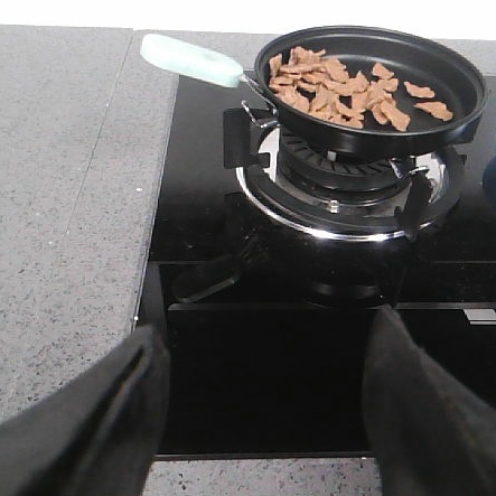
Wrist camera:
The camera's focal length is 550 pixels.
If you measured the pale green handle @ <172, 55> with a tape, what would you get along its longest side (cm)?
6.3
